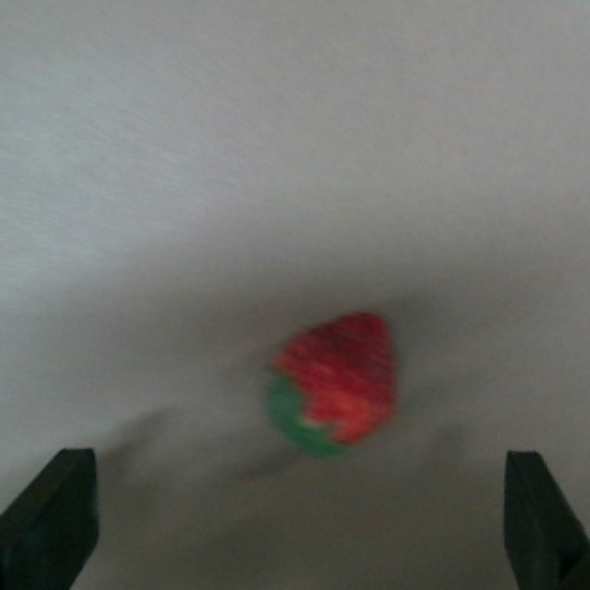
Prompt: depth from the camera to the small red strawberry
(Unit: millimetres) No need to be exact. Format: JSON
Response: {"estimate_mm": 174}

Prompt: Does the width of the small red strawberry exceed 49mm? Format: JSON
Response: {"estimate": false}

